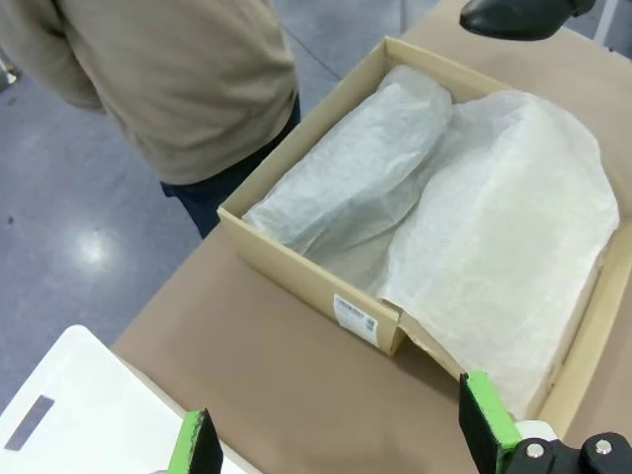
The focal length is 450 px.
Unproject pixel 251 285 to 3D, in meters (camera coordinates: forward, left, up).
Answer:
(0.539, 0.078, -0.058)

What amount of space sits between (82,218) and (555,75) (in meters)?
1.861

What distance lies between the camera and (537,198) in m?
0.459

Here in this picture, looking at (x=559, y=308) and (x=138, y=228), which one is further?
(x=138, y=228)

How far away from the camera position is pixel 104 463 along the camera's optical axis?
0.434 m

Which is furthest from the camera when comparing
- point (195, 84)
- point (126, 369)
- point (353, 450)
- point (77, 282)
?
point (77, 282)

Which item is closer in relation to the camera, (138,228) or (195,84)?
(195,84)

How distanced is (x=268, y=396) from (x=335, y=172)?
0.250 metres

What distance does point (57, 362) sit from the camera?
367 millimetres

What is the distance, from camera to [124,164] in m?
1.947

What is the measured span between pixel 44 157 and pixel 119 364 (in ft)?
7.165

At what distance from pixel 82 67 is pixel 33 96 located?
2.456 metres

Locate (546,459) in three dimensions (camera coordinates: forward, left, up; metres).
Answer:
(0.079, -0.049, -0.046)

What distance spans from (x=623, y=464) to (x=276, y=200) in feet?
1.334

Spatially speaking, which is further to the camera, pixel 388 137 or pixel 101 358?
pixel 388 137

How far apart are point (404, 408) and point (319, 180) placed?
0.256 metres

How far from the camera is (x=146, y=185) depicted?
6.111ft

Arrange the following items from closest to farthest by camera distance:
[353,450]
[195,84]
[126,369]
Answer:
[126,369], [353,450], [195,84]

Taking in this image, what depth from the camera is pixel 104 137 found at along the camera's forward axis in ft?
6.737

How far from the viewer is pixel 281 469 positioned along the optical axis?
0.432m

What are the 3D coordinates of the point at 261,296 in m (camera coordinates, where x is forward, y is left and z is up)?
(0.530, 0.065, -0.070)

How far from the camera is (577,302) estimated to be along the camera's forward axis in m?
0.469

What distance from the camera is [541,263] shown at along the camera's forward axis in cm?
44.9
